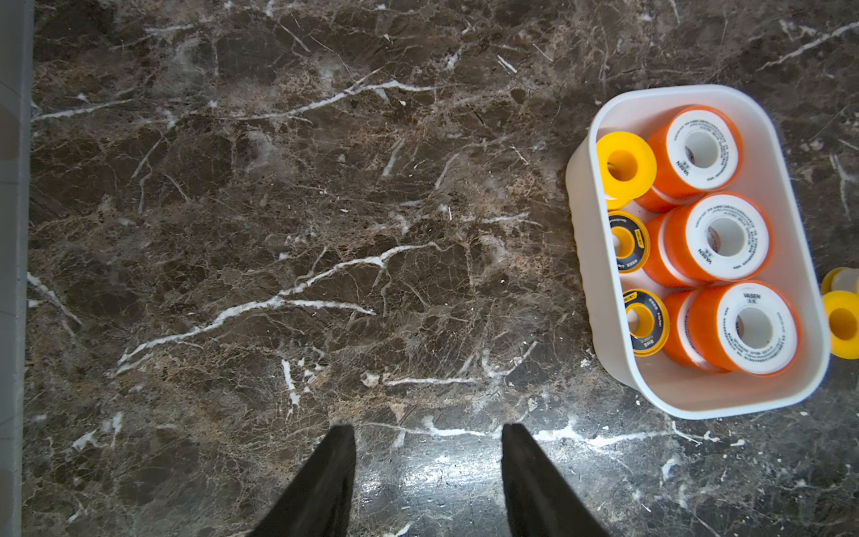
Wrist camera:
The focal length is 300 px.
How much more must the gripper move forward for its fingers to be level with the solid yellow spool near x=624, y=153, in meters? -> 0.219
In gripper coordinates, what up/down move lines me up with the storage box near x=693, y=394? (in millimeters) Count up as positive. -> -110
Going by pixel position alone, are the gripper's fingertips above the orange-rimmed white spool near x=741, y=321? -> no
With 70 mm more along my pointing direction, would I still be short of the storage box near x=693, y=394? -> yes
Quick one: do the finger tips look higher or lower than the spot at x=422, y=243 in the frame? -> lower
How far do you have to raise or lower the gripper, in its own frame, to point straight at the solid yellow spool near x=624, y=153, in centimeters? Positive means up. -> 5.2
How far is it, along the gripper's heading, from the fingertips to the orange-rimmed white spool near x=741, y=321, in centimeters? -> 14.9
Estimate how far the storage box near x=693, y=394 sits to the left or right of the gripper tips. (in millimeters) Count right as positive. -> 221
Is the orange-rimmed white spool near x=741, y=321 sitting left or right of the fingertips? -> right
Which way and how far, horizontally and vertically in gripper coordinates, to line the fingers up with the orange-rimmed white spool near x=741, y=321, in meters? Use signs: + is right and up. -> [0.272, -0.067]
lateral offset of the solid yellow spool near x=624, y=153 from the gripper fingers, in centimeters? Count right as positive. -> 17.7
